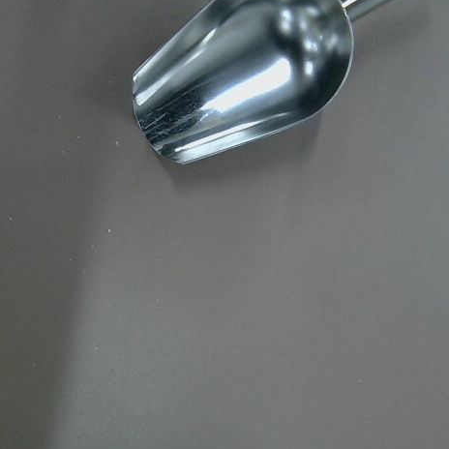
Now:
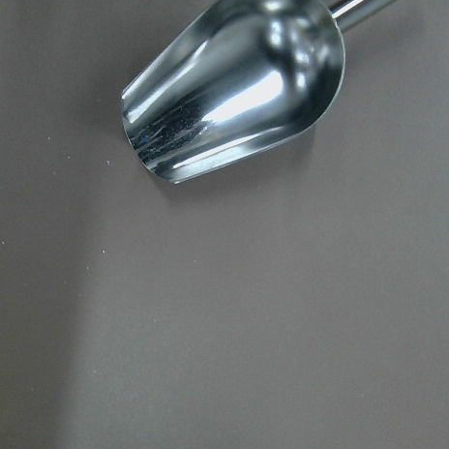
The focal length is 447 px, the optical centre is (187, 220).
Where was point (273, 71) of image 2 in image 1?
[282, 58]
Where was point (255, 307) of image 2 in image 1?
[256, 291]
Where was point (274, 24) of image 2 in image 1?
[284, 12]
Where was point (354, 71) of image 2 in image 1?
[361, 62]
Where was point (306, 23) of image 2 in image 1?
[316, 12]
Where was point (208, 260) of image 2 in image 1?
[211, 243]
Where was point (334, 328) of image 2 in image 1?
[332, 315]
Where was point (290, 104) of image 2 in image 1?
[298, 90]
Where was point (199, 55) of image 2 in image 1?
[209, 41]
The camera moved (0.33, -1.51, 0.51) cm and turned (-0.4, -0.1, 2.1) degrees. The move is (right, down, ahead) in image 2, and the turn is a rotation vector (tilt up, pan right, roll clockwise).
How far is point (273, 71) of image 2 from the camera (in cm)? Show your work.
Same point in image 1: (282, 58)
Lens distortion: small
Corrected for the turn = (282, 58) rotated by (0.4, 0.1, -2.1) degrees = (277, 51)
Shift in y = 51 - 71 = -20 px
Pixels from centre = 51 - 220 = -169 px
Depth = (focal length * move down - pixels from centre * move ahead) / shift = (447 * (-1.51) - (-169) * 0.51) / (-20) = (-674.97 - (-86.19)) / (-20) = -588.78 / (-20) = 29.4 cm
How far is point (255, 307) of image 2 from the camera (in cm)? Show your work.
Same point in image 1: (256, 291)
Lens distortion: small
Corrected for the turn = (256, 291) rotated by (0.4, 0.1, -2.1) degrees = (259, 285)
Shift in y = 285 - 307 = -22 px
Pixels from centre = 285 - 220 = 65 px
Depth = (focal length * move down - pixels from centre * move ahead) / shift = (447 * (-1.51) - 65 * 0.51) / (-22) = (-674.97 - 33.15) / (-22) = -708.12 / (-22) = 32.2 cm
